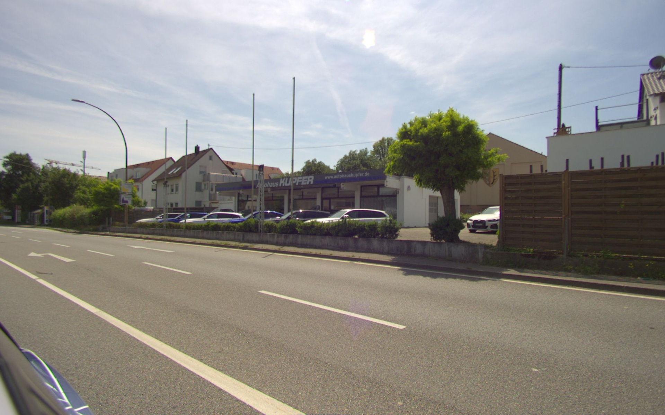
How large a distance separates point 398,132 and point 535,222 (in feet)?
15.8

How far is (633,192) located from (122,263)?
43.0ft

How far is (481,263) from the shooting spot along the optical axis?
28.1 feet

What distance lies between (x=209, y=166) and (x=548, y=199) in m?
53.0

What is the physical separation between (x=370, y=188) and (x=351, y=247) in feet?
51.0

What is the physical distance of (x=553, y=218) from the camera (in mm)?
7835

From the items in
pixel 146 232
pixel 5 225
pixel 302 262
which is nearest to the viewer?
pixel 302 262

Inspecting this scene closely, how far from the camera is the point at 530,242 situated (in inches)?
320

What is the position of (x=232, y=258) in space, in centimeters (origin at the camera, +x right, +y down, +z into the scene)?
(-312, 166, 1132)

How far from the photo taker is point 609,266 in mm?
6941

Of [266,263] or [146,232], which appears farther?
[146,232]

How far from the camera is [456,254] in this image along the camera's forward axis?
30.5 ft

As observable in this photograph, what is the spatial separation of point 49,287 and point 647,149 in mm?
21909

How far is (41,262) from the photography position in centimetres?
1111

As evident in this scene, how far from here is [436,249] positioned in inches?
384

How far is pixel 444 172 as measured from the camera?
1027cm

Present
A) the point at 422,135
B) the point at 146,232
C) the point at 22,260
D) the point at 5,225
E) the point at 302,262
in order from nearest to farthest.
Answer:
the point at 422,135 → the point at 302,262 → the point at 22,260 → the point at 146,232 → the point at 5,225

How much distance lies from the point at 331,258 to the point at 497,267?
4646 millimetres

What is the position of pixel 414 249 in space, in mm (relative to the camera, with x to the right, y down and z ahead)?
(2584, 1255, 10245)

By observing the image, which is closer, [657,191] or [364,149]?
[657,191]

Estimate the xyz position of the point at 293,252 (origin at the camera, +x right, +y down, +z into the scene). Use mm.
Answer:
(-1158, 1562, 11851)

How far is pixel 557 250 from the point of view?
785 centimetres

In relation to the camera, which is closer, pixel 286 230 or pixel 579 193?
pixel 579 193
